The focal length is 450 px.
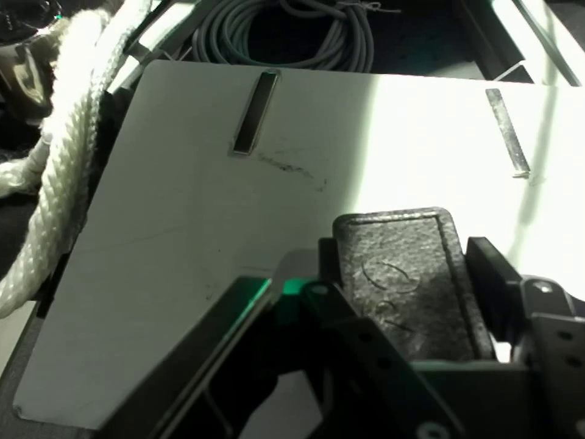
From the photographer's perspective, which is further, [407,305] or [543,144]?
[543,144]

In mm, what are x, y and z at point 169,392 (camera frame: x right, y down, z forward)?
(-23, 33, 87)

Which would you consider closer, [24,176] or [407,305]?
[407,305]

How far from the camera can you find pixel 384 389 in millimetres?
77

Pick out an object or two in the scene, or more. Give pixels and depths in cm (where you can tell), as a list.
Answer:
- white flat panel (183, 244): 21.6 cm
- shiny cup (25, 73): 29.0 cm
- dark grey rectangular block (411, 286): 15.1 cm
- thick white rope (67, 153)

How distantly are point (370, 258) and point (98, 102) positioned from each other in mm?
198

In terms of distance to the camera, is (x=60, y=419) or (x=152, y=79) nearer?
(x=60, y=419)

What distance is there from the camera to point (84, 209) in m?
0.259

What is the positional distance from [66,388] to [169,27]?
233mm

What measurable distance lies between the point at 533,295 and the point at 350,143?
0.140m

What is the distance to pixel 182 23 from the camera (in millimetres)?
315

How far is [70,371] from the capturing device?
19.0cm

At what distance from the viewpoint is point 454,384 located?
8.8cm

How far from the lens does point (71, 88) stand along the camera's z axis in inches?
10.14

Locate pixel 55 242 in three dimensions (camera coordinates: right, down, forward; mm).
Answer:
(-124, 12, 246)

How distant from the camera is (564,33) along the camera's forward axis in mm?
283

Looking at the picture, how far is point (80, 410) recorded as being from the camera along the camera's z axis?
18.2 cm

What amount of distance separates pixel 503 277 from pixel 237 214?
130 mm
